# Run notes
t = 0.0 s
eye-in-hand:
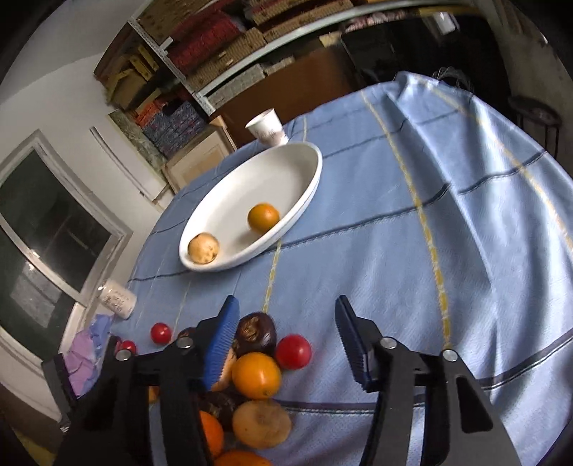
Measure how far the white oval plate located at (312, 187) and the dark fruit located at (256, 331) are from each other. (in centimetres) 15.3 cm
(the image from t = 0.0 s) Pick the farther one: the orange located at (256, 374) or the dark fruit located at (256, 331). the dark fruit
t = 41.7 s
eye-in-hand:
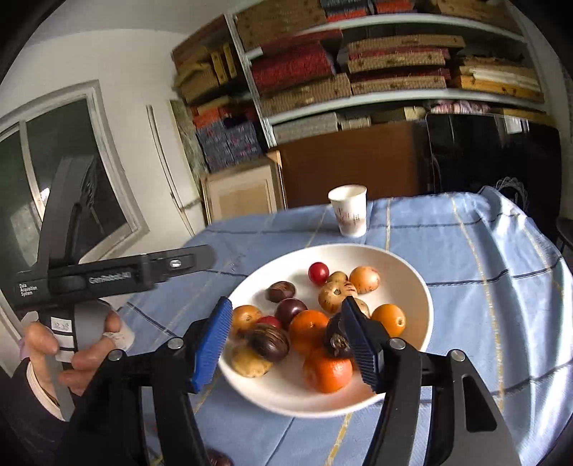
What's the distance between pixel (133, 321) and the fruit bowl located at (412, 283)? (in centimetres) 49.8 cm
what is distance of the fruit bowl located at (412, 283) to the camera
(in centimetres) 23.1 cm
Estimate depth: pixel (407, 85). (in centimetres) 77.9 cm
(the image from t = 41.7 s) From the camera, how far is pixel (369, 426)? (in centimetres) 13.6 cm
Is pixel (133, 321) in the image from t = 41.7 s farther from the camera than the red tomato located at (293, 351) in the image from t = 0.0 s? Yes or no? yes
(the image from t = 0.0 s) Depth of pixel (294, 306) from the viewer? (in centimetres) 19.1 cm
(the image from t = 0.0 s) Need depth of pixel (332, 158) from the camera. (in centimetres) 31.4 cm
